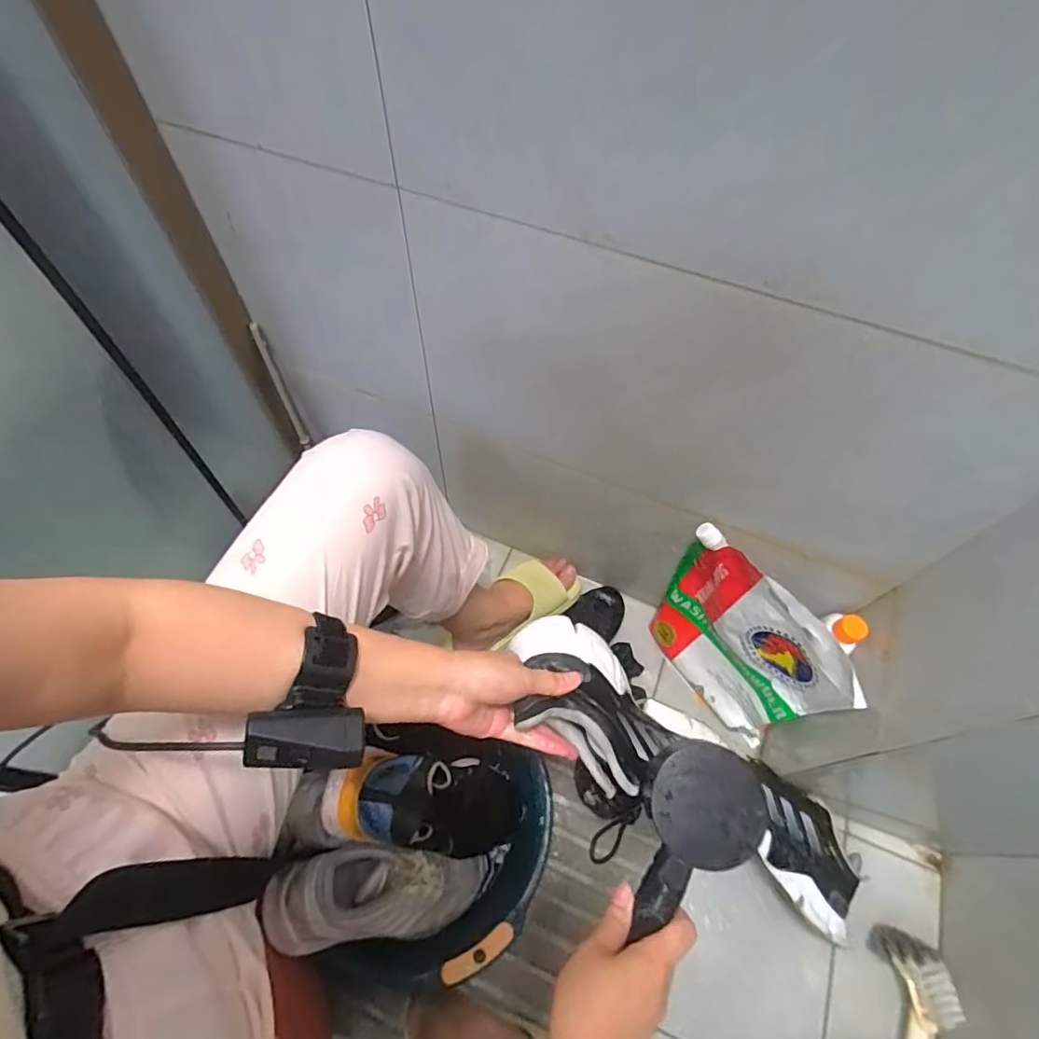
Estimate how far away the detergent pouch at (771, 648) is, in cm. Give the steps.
Edges: (695, 533), (866, 706)
True span ~ 32.1 cm
Span in the image = sqrt((866 - 695)**2 + (706 - 533)**2) = 243 px
Focal length ~ 550 px
Distance = focal length * true span / span in the image = 550 * 32.1 / 243 = 72.7 cm
